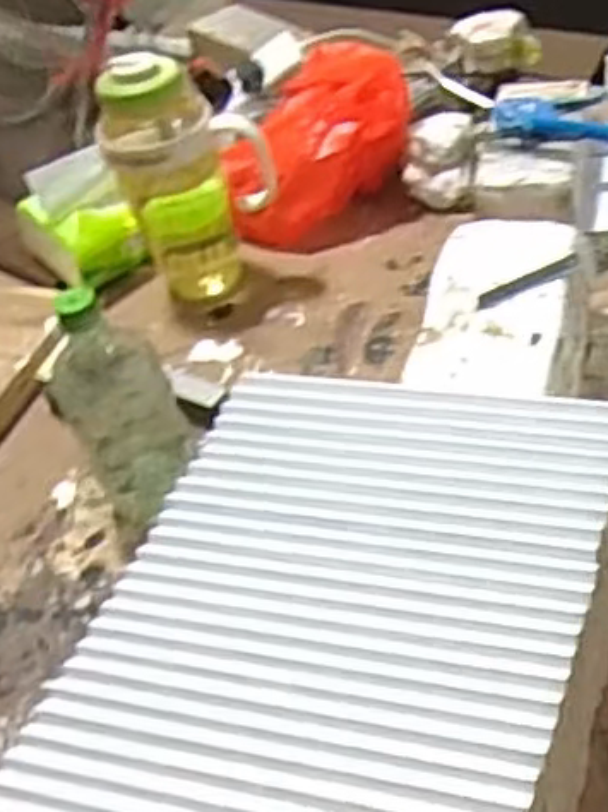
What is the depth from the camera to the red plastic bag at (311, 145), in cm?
100.9
